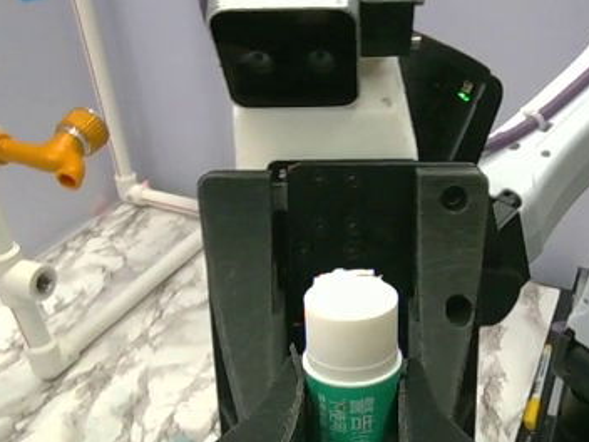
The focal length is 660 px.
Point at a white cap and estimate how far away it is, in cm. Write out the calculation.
Position in the image: (352, 307)
Edges: (350, 270), (353, 383)
Span in the image = sqrt((353 - 350)**2 + (383 - 270)**2) = 113 px
Physical span ~ 2.2 cm
Depth = focal length * physical span / span in the image = 660 * 2.2 / 113 = 12.8 cm
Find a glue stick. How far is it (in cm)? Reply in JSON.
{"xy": [352, 360], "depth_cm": 11.9}
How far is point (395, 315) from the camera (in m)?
0.124
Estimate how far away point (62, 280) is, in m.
0.895
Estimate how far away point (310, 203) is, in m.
0.204
